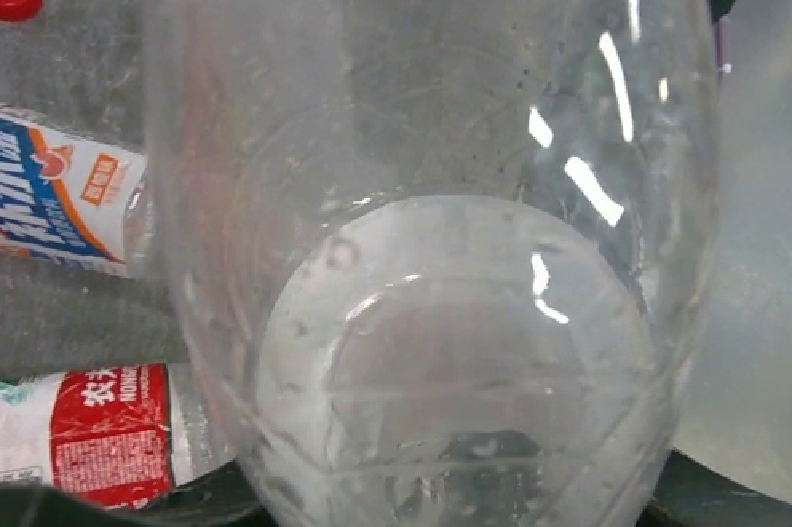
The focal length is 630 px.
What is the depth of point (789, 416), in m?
0.48
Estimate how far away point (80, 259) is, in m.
0.30
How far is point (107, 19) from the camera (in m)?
0.37
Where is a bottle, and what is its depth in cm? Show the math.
Position in the image: (50, 192)
Opposite edges: (36, 257), (62, 129)
Size in pixels = √((62 - 36)² + (257 - 129)²) = 131 px
Actual size ≈ 6.2 cm
Depth = focal length · actual size / size in pixels = 630 · 6.2 / 131 = 29.8 cm
